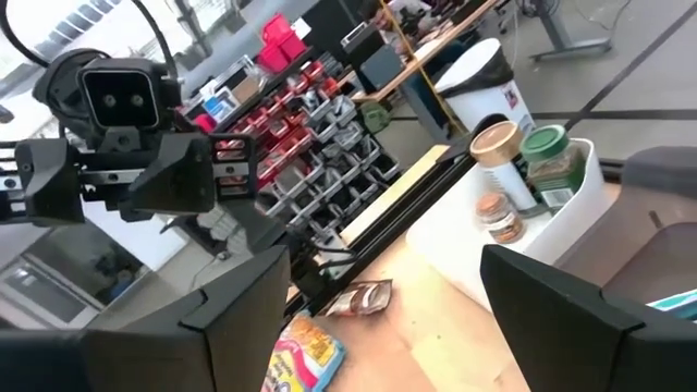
To drag the green-lidded jar toward the middle of the image, which side of it do you hold, right or left?
[1] left [2] right
Answer: [1] left
Judging by the camera image, is 'the gripper is not to the left of the green-lidded jar' false or true?
[1] true [2] false
Answer: [2] false
If the gripper closed right now aiming at the cork lid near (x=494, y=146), on which side of the gripper, from the camera's view, would the cork lid be left behind, left or right?
[1] left [2] right
Answer: [2] right
If the photo were rotated a quarter turn clockwise, would the cork lid end up nearer the bottom or top?
[1] bottom [2] top
Answer: [1] bottom
